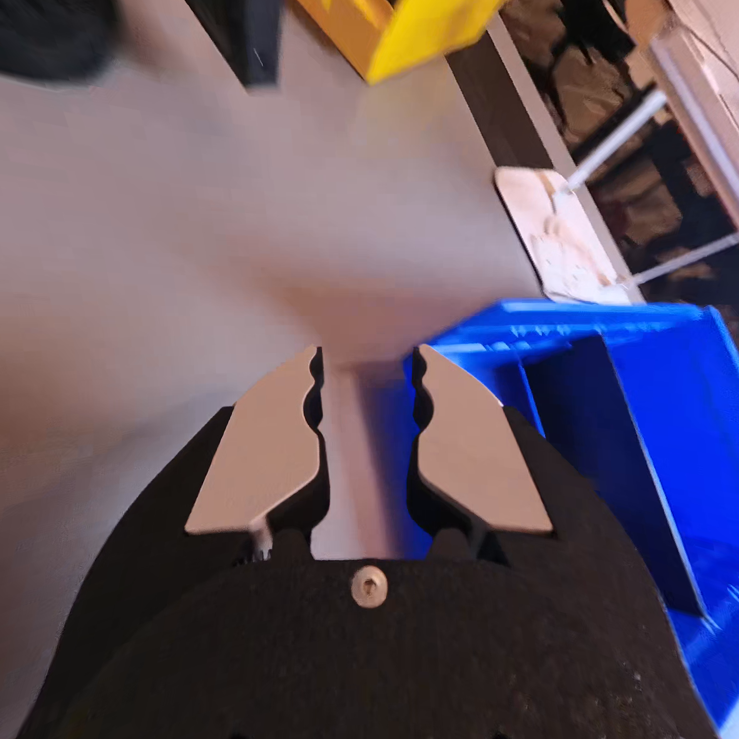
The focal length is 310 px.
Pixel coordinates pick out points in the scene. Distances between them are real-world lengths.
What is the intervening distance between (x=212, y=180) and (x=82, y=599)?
0.810 ft

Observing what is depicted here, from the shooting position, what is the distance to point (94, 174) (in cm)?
18.7

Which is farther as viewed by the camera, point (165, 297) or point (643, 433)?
point (643, 433)

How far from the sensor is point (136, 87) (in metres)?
0.21

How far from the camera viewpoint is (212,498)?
0.220ft

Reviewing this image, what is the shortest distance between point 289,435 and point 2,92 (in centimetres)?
27.4

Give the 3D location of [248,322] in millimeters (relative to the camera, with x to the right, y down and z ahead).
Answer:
(-79, -31, 203)

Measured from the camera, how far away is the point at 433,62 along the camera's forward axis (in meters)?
0.38

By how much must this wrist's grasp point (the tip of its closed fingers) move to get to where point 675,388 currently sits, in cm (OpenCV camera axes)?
(29.7, 2.7, 15.6)

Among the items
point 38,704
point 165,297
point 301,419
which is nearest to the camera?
point 38,704

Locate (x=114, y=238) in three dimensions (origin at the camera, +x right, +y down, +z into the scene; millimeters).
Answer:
(-150, -77, 182)

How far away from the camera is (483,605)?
1.87 inches

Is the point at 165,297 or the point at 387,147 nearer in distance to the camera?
the point at 165,297

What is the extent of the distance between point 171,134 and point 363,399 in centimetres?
22.7

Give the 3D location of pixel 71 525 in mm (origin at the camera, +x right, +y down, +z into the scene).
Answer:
(-138, 72, 143)

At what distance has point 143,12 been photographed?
229mm

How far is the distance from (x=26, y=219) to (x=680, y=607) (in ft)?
1.50

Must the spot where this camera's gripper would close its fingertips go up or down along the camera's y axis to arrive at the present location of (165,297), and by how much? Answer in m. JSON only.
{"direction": "up", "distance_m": 0.035}

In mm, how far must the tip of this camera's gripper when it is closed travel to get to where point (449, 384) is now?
51

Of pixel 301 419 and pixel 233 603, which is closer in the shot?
pixel 233 603

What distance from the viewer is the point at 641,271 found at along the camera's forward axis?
73.48 inches

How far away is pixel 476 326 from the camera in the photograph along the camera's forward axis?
173 millimetres

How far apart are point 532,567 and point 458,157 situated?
1.354 ft

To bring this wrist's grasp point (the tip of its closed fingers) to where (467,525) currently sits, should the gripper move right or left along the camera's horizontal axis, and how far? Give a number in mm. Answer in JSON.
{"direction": "right", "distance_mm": 21}

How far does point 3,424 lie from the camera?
0.468ft

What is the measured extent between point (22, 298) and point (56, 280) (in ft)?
0.06

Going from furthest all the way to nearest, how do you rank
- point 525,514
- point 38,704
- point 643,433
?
point 643,433 → point 525,514 → point 38,704
